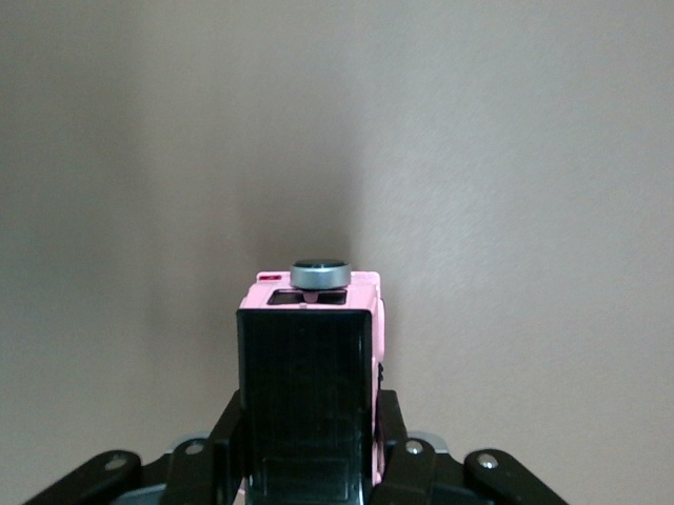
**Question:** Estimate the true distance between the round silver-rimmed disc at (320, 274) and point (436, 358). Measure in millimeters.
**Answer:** Approximately 111 mm.

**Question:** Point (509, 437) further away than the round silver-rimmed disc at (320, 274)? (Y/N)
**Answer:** Y

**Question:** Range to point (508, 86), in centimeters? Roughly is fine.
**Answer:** That's 19 cm.

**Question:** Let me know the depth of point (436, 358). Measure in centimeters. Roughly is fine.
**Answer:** It's roughly 21 cm from the lens.

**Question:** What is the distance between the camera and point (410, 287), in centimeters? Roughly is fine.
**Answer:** 21 cm, roughly.

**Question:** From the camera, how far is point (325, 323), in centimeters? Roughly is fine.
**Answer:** 12 cm, roughly.

